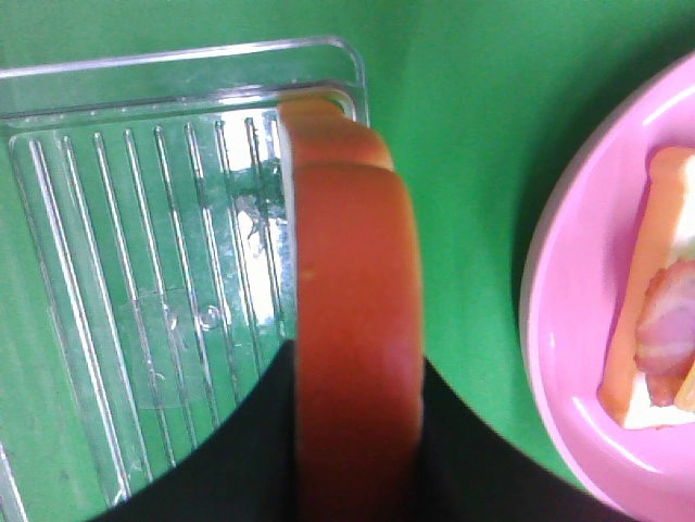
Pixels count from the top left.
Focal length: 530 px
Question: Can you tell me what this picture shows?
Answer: A blurry reddish-orange object is held over a green surface, with a clear ridged tray on the left and a pink dish holding what looks like bread with a meat topping on the right.

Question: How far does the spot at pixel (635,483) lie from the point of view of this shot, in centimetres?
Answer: 22.6 cm

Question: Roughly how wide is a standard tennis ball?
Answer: A standard tennis ball is about 6.7 centimetres across.

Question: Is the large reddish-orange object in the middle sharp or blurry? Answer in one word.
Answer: Blurry

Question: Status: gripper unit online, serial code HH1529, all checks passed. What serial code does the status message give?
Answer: The code is HH1529.

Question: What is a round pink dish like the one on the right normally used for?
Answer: It is normally used for holding or serving food.

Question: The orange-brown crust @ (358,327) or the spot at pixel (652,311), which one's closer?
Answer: the orange-brown crust @ (358,327)

